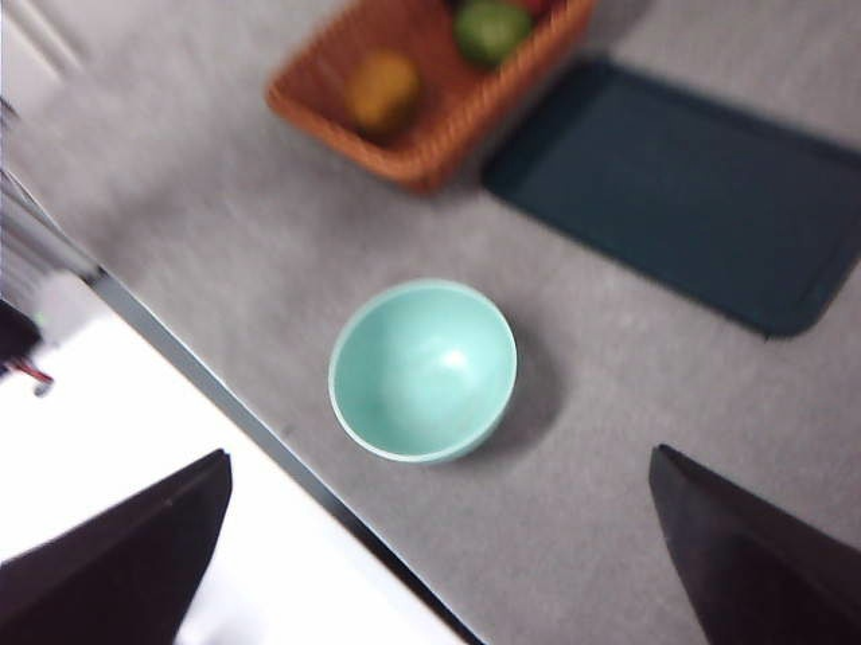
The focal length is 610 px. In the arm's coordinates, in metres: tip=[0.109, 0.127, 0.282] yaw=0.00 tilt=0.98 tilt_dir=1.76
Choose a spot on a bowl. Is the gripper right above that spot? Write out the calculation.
Bowl: at (423, 366)
Where the gripper would land: (564, 630)
Gap right in the picture ≈ -0.080 m
Gap up in the picture ≈ 0.166 m
Picture right, in the arm's axes = (cos(yaw), sin(yaw)) = (cos(0.00), sin(0.00)) = (1.000, 0.000)
Picture up, in the arm's axes = (-sin(yaw), cos(yaw)) = (0.000, 1.000)
Move = gap right * picture right + gap up * picture up = -0.080 * (1.000, 0.000) + 0.166 * (0.000, 1.000) = (-0.080, 0.166) m
Target = tip + move = (0.109, 0.127) + (-0.080, 0.166) = (0.029, 0.293) m
Distance to move = sqrt((-0.080)^2 + 0.166^2) = 0.184 m
Lined up (within 0.02 m)? 0.184 >= 0.02, so no
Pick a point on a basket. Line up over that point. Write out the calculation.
Basket: at (435, 151)
Where the gripper would land: (564, 630)
Gap right in the picture ≈ -0.055 m
Gap up in the picture ≈ 0.308 m
Picture right, in the arm's axes = (cos(yaw), sin(yaw)) = (cos(0.00), sin(0.00)) = (1.000, 0.000)
Picture up, in the arm's axes = (-sin(yaw), cos(yaw)) = (0.000, 1.000)
Move = gap right * picture right + gap up * picture up = -0.055 * (1.000, 0.000) + 0.308 * (0.000, 1.000) = (-0.055, 0.308) m
Target = tip + move = (0.109, 0.127) + (-0.055, 0.308) = (0.054, 0.435) m
Distance to move = sqrt((-0.055)^2 + 0.308^2) = 0.313 m
Already lined up (within 0.02 m)? 0.313 >= 0.02, so no
